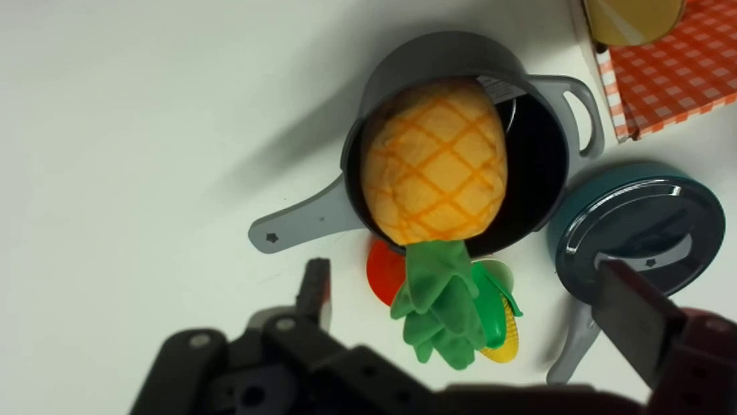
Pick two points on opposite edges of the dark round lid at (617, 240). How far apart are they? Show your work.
True size ≈ 11.3 cm
Opposite edges: (556, 248), (724, 227)
Apparent size = √((724 − 556)² + (248 − 227)²) = 169 px
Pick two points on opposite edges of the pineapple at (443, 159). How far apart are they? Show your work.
True size ≈ 7.2 cm
Opposite edges: (362, 167), (505, 154)
Apparent size = √((505 − 362)² + (167 − 154)²) = 144 px
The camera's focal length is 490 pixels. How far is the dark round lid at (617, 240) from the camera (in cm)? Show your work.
Depth = focal length × true size ÷ apparent size = 490 × 11.3 ÷ 169 = 32.8 cm
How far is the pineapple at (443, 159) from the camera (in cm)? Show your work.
Depth = focal length × true size ÷ apparent size = 490 × 7.2 ÷ 144 = 24.5 cm
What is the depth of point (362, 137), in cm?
25.3
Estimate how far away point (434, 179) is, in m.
0.235
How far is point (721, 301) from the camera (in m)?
0.410
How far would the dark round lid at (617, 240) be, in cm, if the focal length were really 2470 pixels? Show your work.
Depth = focal length × true size ÷ apparent size = 2470 × 11.3 ÷ 169 = 165.2 cm
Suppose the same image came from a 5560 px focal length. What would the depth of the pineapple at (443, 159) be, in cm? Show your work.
Depth = focal length × true size ÷ apparent size = 5560 × 7.2 ÷ 144 = 278.0 cm
